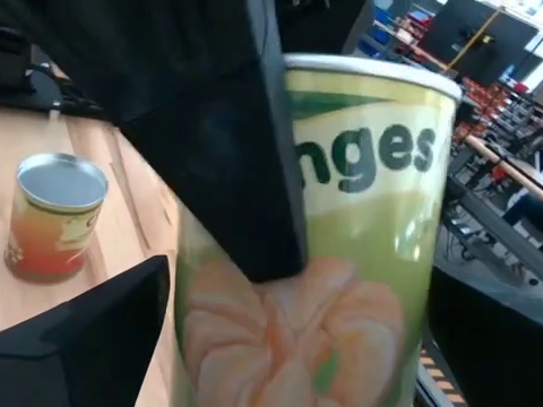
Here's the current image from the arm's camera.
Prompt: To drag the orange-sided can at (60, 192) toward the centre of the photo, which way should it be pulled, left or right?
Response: right

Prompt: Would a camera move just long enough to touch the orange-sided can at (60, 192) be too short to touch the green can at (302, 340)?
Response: no

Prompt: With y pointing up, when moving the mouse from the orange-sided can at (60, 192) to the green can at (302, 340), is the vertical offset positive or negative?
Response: negative

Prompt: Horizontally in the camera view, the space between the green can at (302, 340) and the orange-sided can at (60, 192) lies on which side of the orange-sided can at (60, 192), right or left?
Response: right

